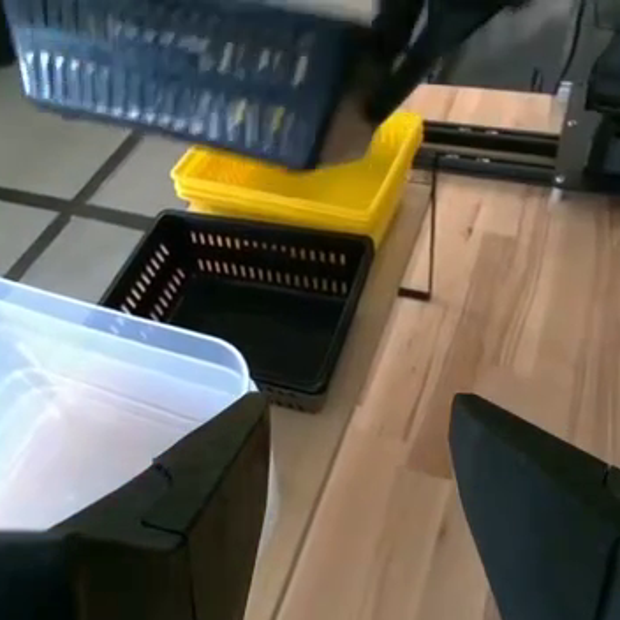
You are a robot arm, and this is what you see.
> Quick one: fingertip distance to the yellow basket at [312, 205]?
approx. 28 cm
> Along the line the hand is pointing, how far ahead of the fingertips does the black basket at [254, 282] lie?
approx. 31 cm
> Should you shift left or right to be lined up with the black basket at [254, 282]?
left
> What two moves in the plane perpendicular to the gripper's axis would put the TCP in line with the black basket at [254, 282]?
6 cm left, 6 cm down
